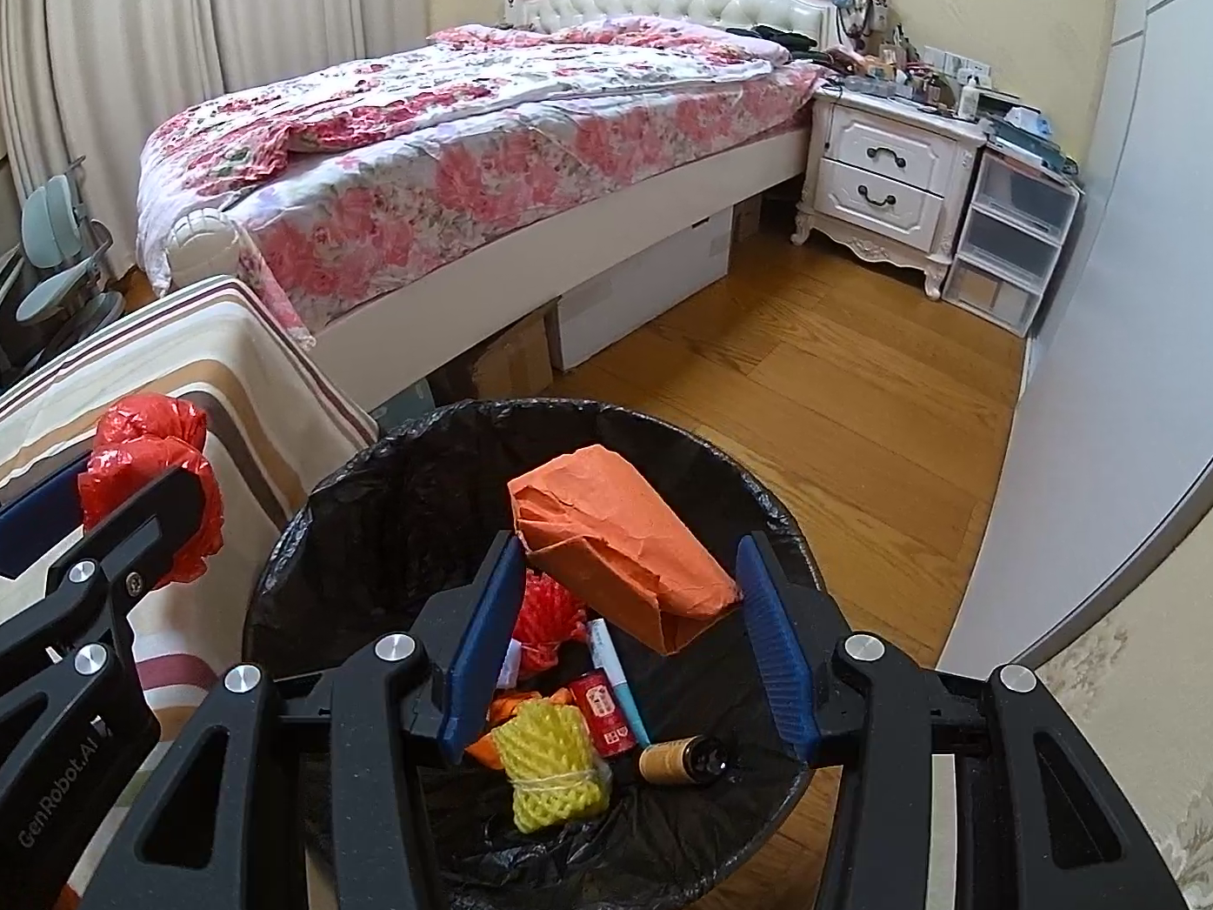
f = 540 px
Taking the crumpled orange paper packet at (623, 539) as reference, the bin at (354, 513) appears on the left side in the photo.
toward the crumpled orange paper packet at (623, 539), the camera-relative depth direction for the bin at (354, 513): closer
